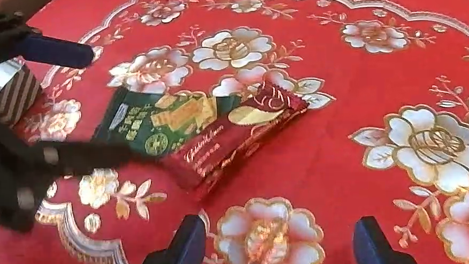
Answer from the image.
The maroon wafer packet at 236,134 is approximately 2.8 centimeters in width.
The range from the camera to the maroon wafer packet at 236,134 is 17.1 centimeters.
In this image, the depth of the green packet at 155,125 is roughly 18.8 centimeters.
